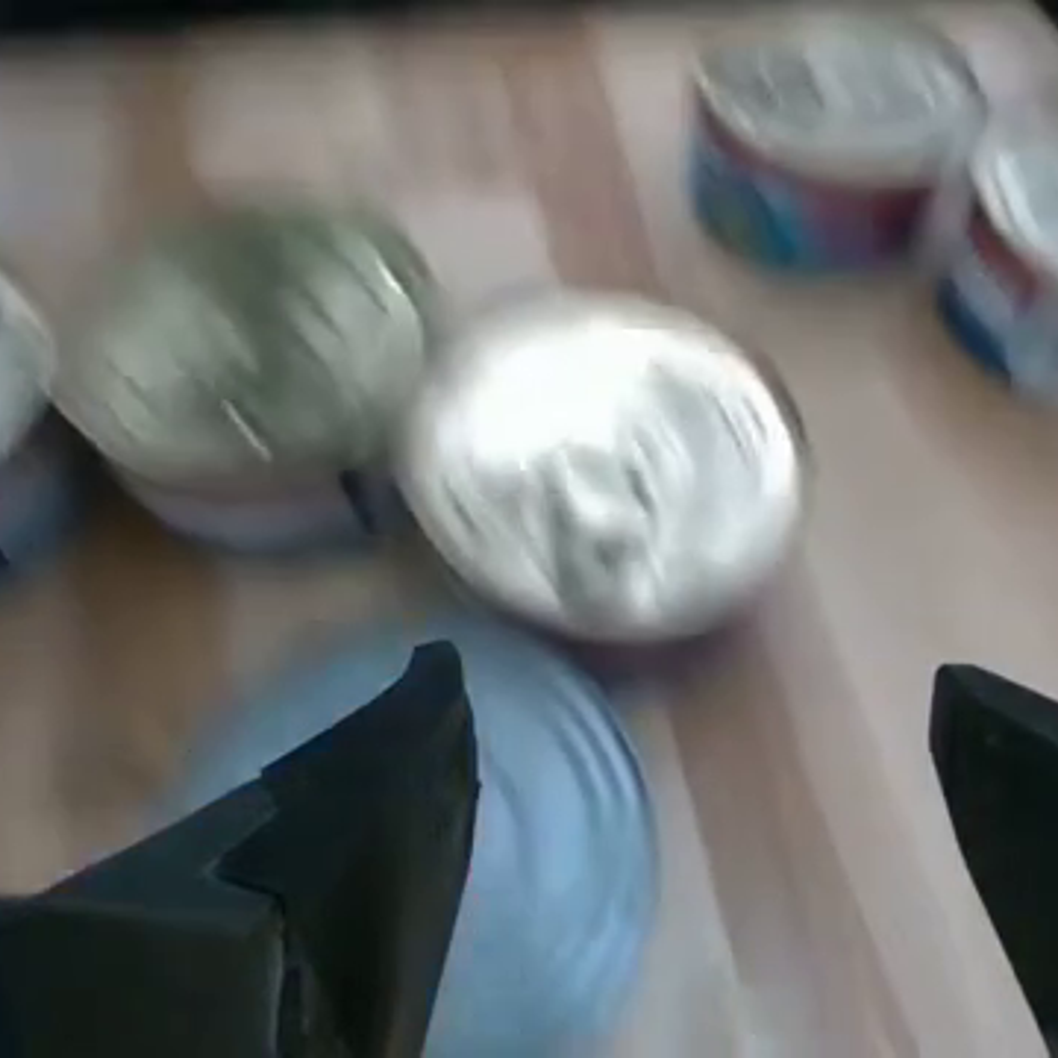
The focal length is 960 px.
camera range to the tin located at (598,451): 20 cm.
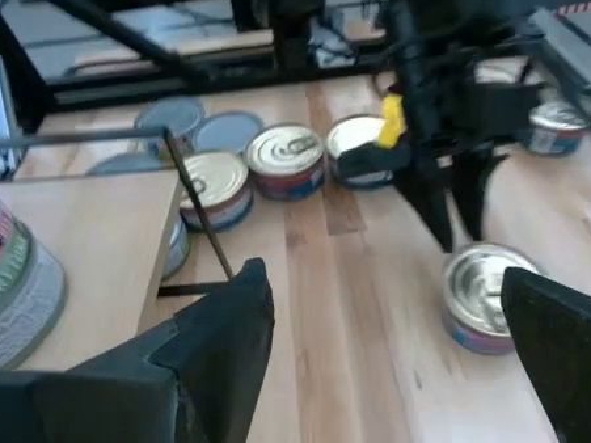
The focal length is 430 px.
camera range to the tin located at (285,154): 45 cm.
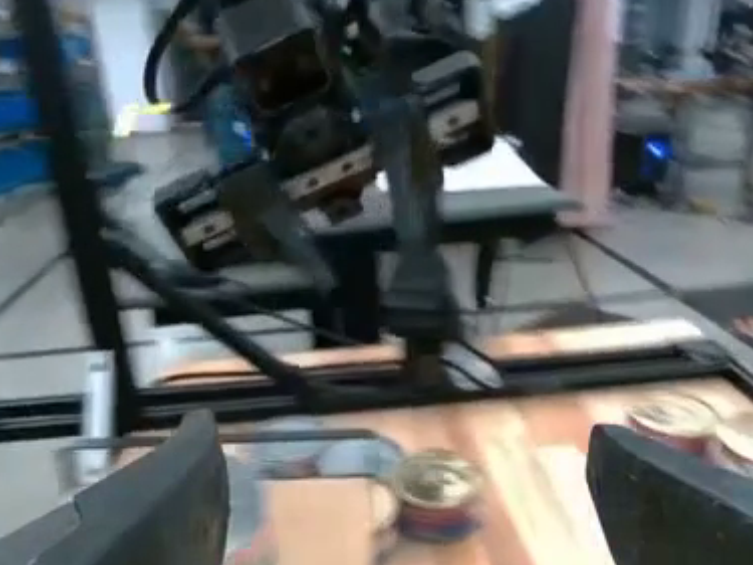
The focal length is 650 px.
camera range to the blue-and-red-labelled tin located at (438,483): 58 cm.
